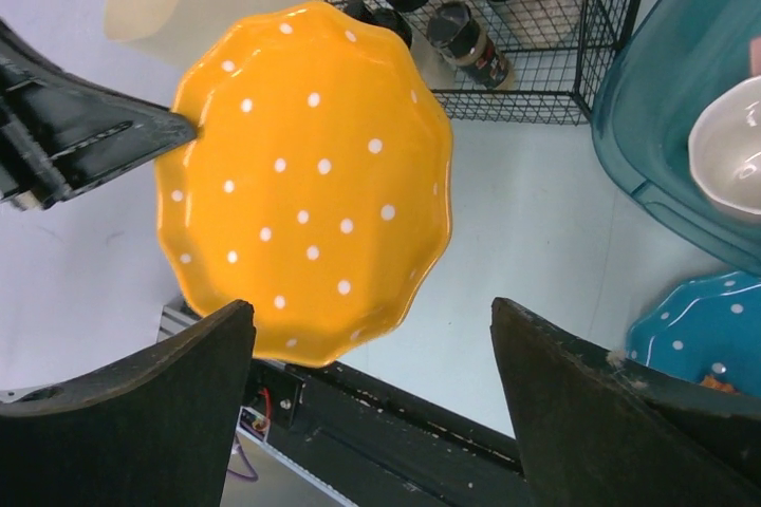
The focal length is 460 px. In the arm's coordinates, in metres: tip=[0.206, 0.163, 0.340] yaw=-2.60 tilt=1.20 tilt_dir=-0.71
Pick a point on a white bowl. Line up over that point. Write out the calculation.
White bowl: pixel (757, 143)
Going straight down, the gripper lands at: (609, 333)
Error right in the image ≈ 0.118 m
Error up in the image ≈ 0.131 m
Image right, in the arm's axes = (cos(yaw), sin(yaw)) = (cos(-2.60), sin(-2.60)) = (-0.857, -0.516)
Image up, in the arm's axes = (-sin(yaw), cos(yaw)) = (0.516, -0.857)
Move = error right × image right + error up × image up = 0.118 × (-0.857, -0.516) + 0.131 × (0.516, -0.857) = (-0.034, -0.173) m
Goal = tip + move = (0.206, 0.163) + (-0.034, -0.173) = (0.172, -0.010) m
Length of the move = √((-0.034)² + (-0.173)²) = 0.176 m
Already lined up (within 0.02 m)? 0.176 ≥ 0.02, so no
